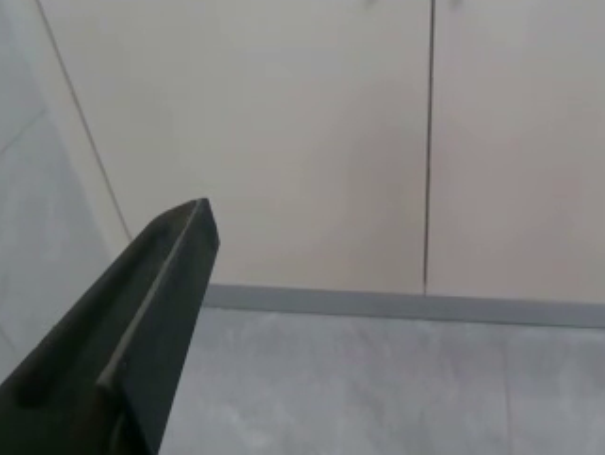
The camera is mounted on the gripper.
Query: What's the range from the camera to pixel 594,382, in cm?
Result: Maybe 86.4 cm.
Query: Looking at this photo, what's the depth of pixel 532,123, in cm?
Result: Looks like 65.9 cm.
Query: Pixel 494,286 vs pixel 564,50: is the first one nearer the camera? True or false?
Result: False.
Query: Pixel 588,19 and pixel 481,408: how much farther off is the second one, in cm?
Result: Pixel 481,408 is 29.6 cm farther back.
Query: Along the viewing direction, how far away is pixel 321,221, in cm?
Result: Around 82.5 cm.
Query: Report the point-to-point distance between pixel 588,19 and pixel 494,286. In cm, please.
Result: I get 39.3 cm.
